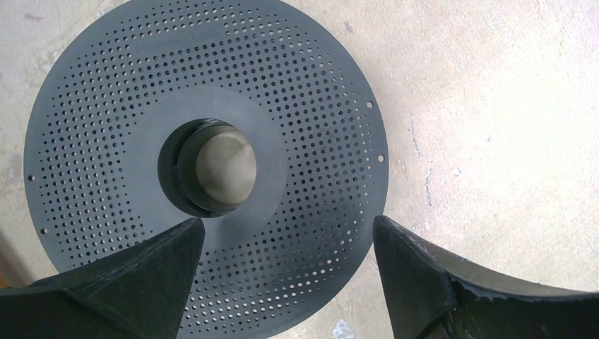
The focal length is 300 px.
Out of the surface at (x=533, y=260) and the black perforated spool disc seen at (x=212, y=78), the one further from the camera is the surface at (x=533, y=260).
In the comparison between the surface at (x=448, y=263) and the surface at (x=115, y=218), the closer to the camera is the surface at (x=448, y=263).
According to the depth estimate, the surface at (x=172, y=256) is 0.112 m from the camera.
